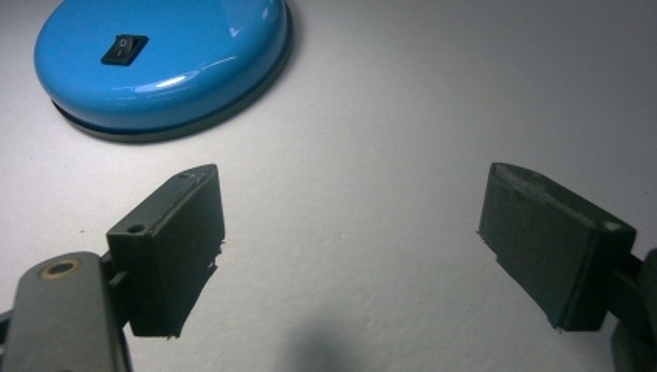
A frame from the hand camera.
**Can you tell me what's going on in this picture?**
Two dark gripper fingers are held open above a pale, plain surface, with part of a glossy blue rounded object with a black switch at the upper left.

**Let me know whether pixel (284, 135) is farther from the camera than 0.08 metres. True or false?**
True.

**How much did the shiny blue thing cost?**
I can't tell its price from the photo.

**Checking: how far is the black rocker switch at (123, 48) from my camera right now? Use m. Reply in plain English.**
Somewhere near 0.163 metres.

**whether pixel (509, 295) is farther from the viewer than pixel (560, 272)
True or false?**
True.

